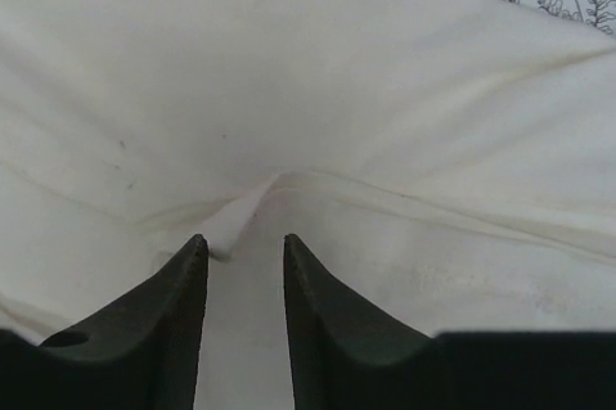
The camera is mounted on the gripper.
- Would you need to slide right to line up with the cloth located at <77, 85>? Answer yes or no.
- no
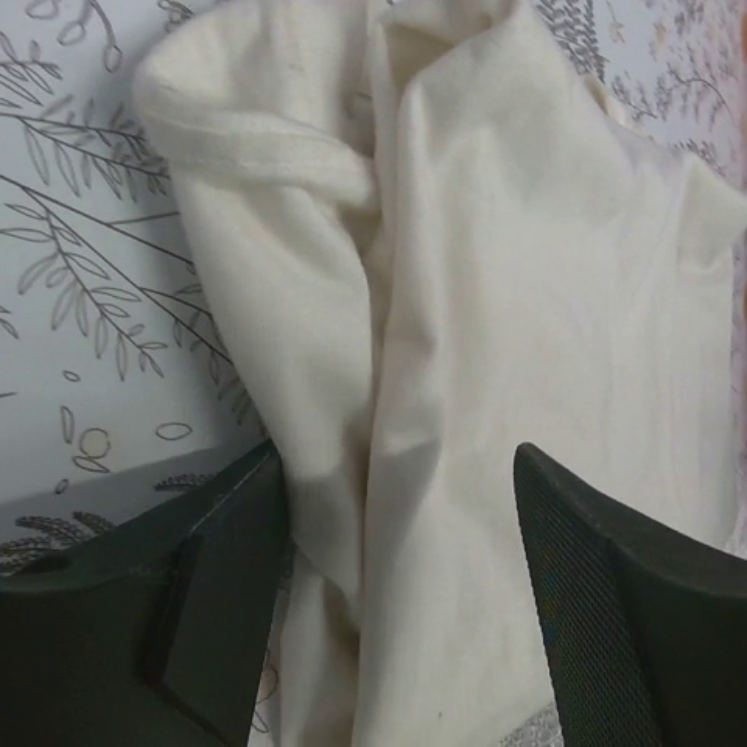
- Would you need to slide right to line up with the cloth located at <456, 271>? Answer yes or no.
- yes
